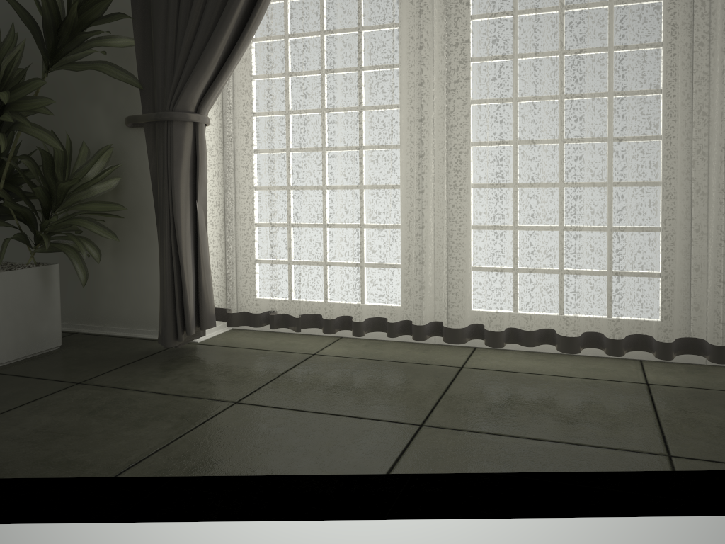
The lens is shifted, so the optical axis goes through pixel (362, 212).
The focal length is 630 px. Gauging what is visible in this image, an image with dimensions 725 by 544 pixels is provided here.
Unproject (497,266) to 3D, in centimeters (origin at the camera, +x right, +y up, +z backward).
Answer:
(46, -18, -215)

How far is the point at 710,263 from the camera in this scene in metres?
1.98

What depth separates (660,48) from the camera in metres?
2.03

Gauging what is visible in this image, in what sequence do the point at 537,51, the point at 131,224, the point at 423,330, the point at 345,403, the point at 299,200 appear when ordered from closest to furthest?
the point at 345,403, the point at 537,51, the point at 423,330, the point at 299,200, the point at 131,224

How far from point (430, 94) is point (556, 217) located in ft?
2.02

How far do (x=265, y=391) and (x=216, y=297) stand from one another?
735mm

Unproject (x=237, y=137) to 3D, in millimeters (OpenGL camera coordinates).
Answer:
(-503, 302, -2516)

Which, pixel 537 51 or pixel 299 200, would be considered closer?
pixel 537 51

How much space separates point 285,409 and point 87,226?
1258 mm

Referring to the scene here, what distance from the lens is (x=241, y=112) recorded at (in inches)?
99.4

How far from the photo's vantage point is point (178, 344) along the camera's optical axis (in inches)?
93.1

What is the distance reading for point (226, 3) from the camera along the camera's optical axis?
223 cm

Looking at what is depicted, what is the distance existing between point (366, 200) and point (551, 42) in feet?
2.80

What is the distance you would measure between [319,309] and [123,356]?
79 centimetres

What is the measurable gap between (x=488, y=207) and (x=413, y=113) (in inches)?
17.8

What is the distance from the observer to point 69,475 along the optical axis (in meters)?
1.44

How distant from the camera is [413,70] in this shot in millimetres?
2302

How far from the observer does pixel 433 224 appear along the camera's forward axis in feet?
7.55

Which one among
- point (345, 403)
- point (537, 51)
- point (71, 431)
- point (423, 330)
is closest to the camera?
point (71, 431)

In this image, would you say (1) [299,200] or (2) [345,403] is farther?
(1) [299,200]

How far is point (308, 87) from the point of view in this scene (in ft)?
7.94

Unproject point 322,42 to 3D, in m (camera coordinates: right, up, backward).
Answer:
(-0.15, 0.65, -2.37)
